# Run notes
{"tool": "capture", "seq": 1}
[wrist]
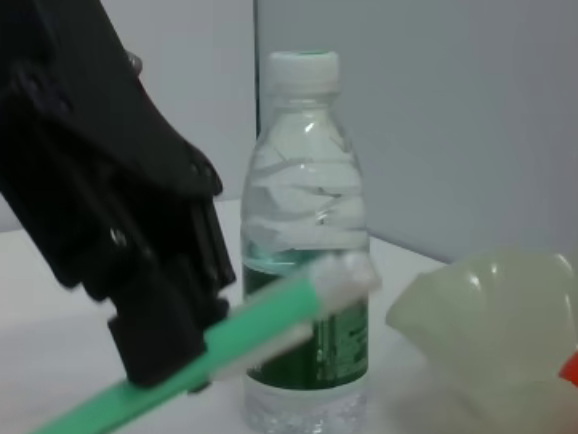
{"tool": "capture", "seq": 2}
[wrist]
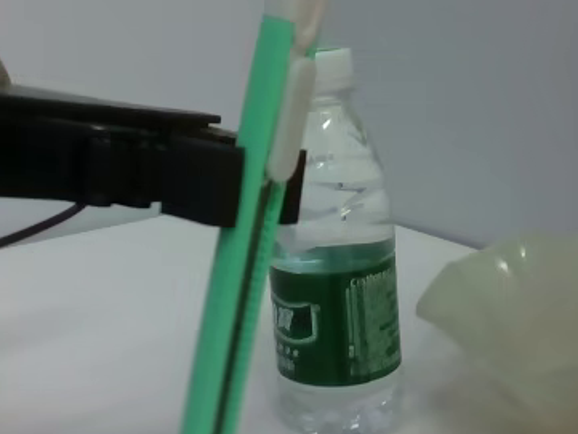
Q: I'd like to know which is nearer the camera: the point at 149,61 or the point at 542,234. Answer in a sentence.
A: It looks like the point at 542,234 is nearer.
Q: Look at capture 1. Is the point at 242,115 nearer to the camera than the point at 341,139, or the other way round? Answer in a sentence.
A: It looks like the point at 341,139 is nearer.
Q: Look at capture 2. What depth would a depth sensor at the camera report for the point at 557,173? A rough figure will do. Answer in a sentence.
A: The depth is 0.64 m.
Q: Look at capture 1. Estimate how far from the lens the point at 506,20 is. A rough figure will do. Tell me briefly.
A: Roughly 0.64 m.
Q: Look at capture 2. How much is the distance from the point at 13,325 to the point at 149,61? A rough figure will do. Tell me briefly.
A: Around 0.32 m.
